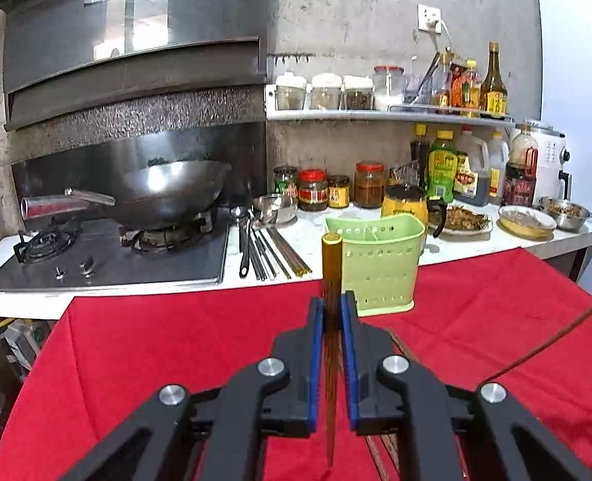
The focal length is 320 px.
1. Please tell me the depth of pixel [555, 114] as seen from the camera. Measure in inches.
I'd say 32.6 inches.
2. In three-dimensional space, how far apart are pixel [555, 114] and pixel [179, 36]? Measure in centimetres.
Best guess: 131.7 centimetres.
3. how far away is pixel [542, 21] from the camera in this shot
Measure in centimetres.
72.8 centimetres or so.
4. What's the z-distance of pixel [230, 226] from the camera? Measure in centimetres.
Pixel [230, 226] sits about 80.4 centimetres away.
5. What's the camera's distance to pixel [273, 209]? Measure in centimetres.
Somewhere near 80.2 centimetres.
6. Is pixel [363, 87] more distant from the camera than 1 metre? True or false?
false
